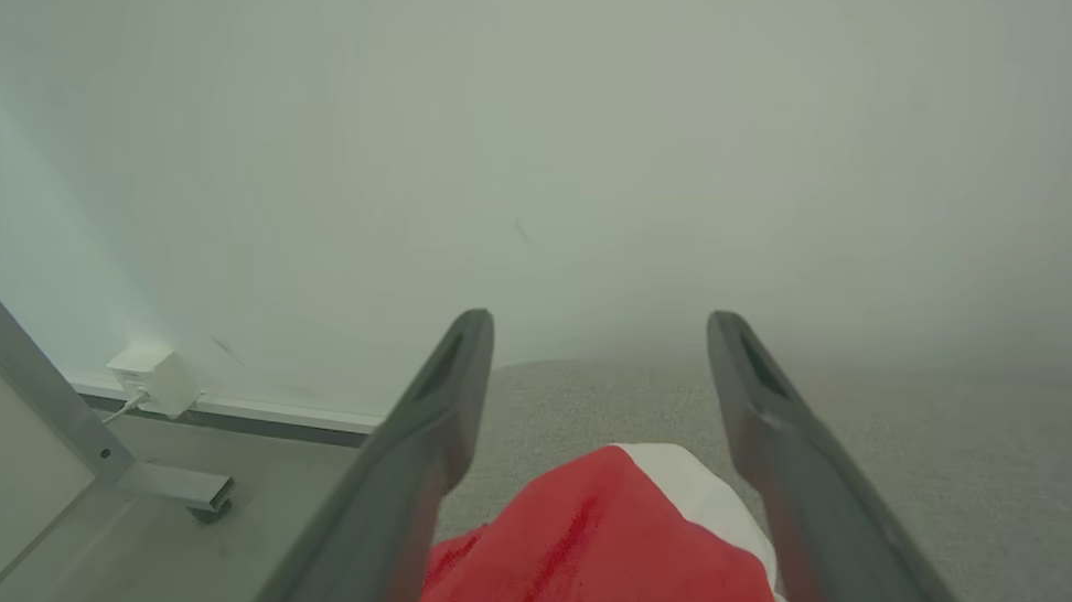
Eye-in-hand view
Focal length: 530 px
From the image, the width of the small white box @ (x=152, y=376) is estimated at 9.1 centimeters.
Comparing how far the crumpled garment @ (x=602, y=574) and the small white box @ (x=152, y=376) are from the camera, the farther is the small white box.
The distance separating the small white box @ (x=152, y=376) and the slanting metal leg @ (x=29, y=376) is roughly 12.5 centimeters.
